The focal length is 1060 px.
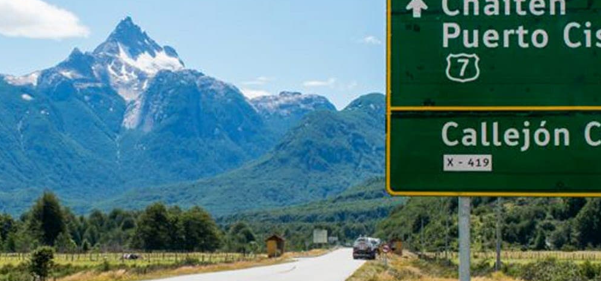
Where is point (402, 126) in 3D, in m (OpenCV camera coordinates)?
(0.87, -0.12, 9.01)

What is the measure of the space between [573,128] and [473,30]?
118cm

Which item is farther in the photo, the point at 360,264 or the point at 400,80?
the point at 360,264

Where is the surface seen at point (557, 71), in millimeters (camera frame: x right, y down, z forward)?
(2189, -586, 8997)

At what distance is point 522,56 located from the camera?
29.6ft

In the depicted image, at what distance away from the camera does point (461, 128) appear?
902cm

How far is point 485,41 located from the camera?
901 centimetres

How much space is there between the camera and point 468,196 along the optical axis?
29.2ft

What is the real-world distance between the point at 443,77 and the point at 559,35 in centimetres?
105

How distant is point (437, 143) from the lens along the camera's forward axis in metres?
8.99

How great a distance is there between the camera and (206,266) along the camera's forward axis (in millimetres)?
76458

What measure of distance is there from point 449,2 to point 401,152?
4.39ft

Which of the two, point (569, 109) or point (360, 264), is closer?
point (569, 109)

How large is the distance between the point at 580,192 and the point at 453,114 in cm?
124

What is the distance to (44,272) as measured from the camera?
5571cm

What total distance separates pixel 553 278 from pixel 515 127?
135ft

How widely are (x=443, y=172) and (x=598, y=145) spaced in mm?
1327

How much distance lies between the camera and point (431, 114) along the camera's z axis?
9.00 metres

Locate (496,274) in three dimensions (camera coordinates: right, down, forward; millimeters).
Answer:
(11075, 7572, 60333)

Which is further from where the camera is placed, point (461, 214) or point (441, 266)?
point (441, 266)

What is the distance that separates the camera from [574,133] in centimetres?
899
